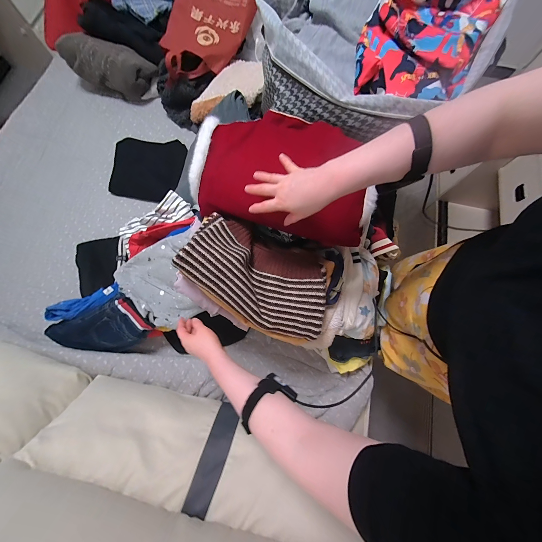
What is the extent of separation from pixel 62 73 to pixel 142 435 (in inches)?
66.81

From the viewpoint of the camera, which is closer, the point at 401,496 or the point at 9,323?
the point at 401,496

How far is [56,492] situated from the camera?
50.1cm

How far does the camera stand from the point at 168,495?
540 millimetres

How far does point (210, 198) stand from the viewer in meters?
0.527

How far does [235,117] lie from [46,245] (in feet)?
2.968

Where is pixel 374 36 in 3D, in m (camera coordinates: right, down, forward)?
(0.241, -0.545, 0.546)

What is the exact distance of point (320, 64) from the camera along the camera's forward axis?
50.2 cm

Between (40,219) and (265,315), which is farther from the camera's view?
(40,219)

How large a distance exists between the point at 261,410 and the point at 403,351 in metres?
0.444

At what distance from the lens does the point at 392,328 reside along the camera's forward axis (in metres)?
0.670

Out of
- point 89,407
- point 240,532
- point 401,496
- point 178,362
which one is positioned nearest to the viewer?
point 401,496

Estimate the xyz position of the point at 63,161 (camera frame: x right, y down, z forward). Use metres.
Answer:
(-0.936, -0.493, 1.059)

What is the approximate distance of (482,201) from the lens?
4.978 feet

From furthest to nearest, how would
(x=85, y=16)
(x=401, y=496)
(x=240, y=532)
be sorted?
(x=85, y=16) > (x=240, y=532) > (x=401, y=496)

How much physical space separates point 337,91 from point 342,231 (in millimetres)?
300

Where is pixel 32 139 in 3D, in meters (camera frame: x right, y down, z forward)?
(-1.085, -0.600, 1.072)

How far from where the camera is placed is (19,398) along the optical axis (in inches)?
24.77

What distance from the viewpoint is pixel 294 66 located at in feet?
1.699

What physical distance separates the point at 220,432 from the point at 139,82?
56.31 inches

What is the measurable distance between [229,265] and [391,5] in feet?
2.200

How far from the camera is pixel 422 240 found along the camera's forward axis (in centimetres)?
165.1

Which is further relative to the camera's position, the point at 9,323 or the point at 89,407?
the point at 9,323
